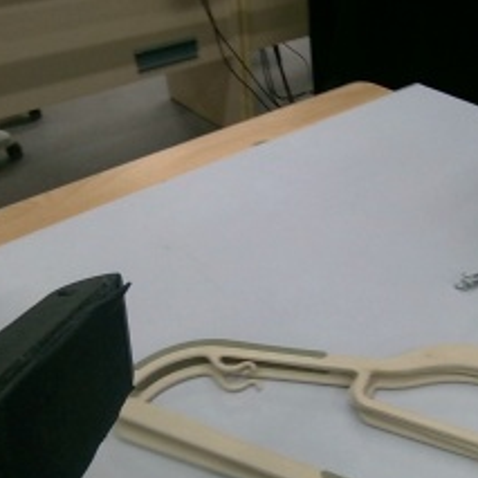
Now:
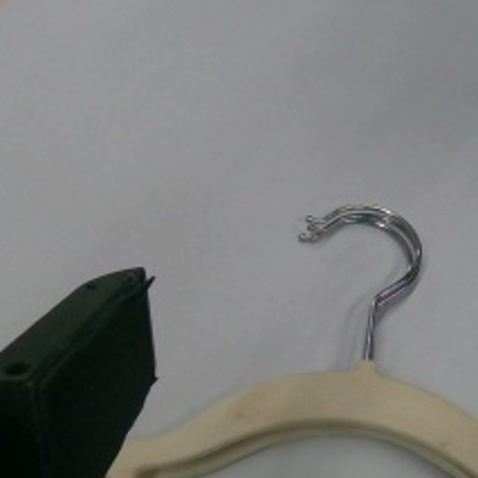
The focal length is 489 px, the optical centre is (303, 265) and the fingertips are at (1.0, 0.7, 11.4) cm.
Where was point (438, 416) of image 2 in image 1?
out of view
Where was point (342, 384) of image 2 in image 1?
out of view
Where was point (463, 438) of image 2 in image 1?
out of view
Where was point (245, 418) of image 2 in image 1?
[431, 357]
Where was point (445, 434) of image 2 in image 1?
out of view
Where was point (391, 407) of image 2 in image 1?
out of view
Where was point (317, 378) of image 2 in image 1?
[472, 347]
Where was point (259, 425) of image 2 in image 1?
[439, 362]
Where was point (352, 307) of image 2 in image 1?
out of view
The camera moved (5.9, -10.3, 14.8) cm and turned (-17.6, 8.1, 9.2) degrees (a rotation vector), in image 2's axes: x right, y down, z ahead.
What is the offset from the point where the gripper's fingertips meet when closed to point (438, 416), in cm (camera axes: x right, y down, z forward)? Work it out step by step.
Same point in image 1: out of view, so can't triangulate
Depth by eye: about 17.4 cm
Right of the camera = (x - centre x) * depth / focal length = (438 - 303) * 17.4 / 489 = 4.8 cm
Down from the camera = (y - centre y) * depth / focal length = (416 - 265) * 17.4 / 489 = 5.4 cm
Offset = (right, down, depth) - fingertips = (4.8, 5.4, 17.4) - (1.0, 0.7, 11.4) = (3.8, 4.7, 6.0) cm
Would closing now pinch that exact spot? no
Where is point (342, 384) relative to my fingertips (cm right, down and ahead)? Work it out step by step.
Same point in image 1: out of view, so can't triangulate
Depth by eye: about 18.2 cm
Right of the camera = (x - centre x) * depth / focal length = (342 - 303) * 18.2 / 489 = 1.5 cm
Down from the camera = (y - centre y) * depth / focal length = (384 - 265) * 18.2 / 489 = 4.4 cm
Offset = (right, down, depth) - fingertips = (1.5, 4.4, 18.2) - (1.0, 0.7, 11.4) = (0.5, 3.7, 6.8) cm
Would closing now pinch that exact spot? no
